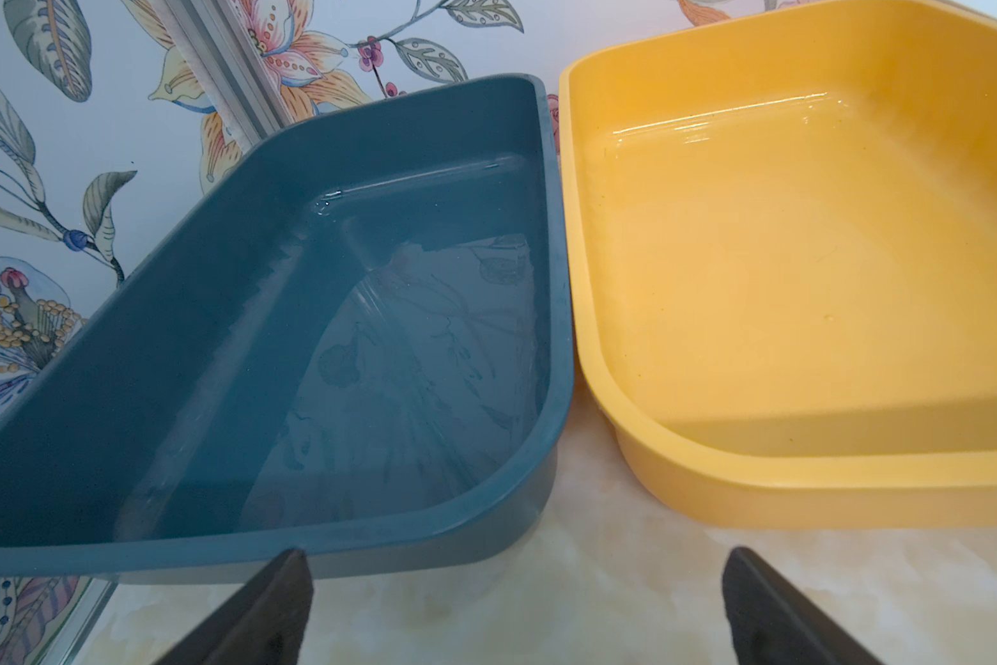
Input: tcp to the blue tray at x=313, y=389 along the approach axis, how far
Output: About 0.152m
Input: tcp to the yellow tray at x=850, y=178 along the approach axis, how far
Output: About 0.229m
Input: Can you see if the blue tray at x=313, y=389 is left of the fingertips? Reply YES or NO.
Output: YES
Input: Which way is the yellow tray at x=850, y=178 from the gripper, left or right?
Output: Right
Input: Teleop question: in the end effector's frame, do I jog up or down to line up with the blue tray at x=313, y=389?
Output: Down
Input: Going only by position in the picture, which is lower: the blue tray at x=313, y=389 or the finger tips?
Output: The finger tips
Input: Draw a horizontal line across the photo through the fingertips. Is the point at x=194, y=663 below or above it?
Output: Below
